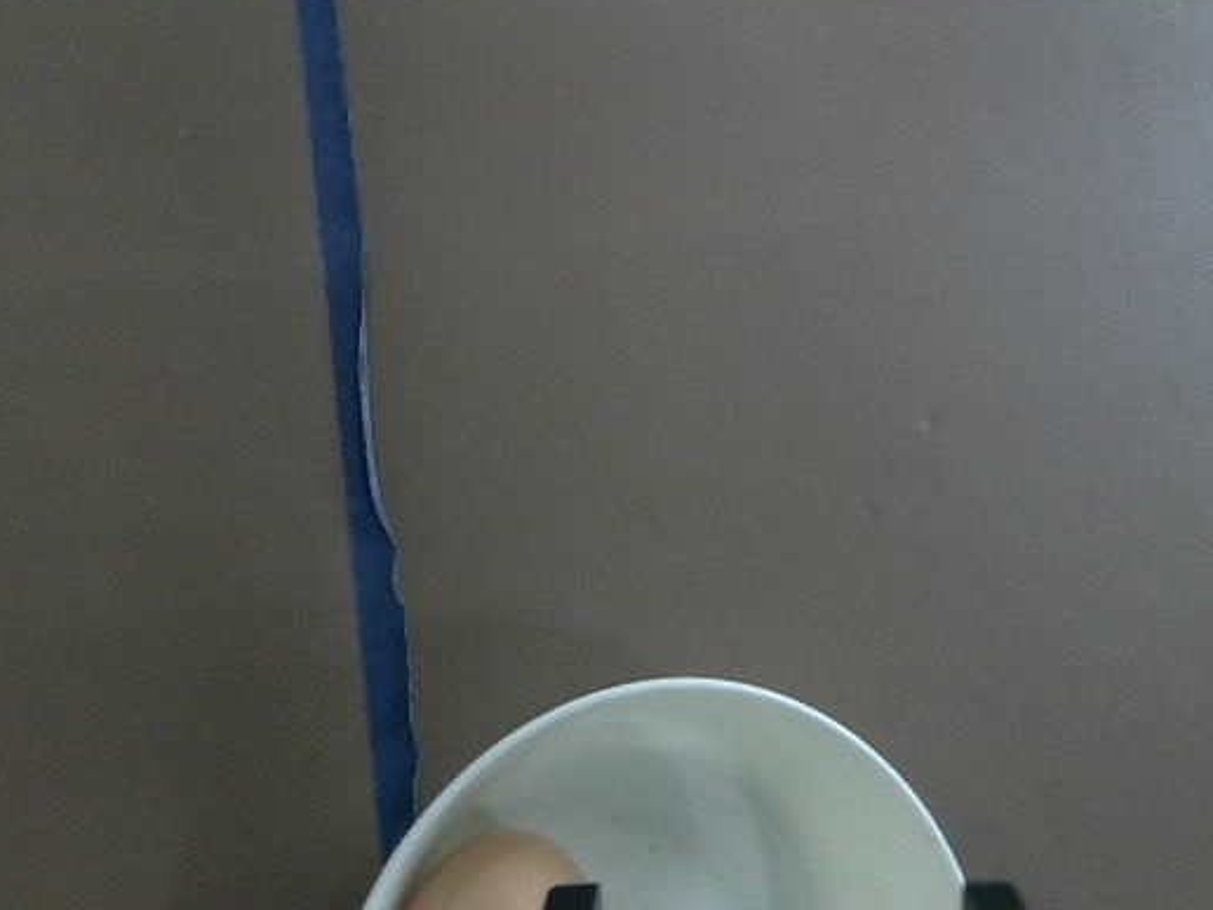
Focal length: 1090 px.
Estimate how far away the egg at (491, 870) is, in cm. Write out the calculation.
Physical size ~ 2.8 cm
Edge pixels: (436, 870), (577, 870)
Apparent size = 577 - 436 = 141 px
Distance = focal length * physical size / apparent size = 1090 * 2.8 / 141 = 21.6 cm
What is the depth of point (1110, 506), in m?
0.300
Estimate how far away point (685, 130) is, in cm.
29.4
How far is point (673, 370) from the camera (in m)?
0.276
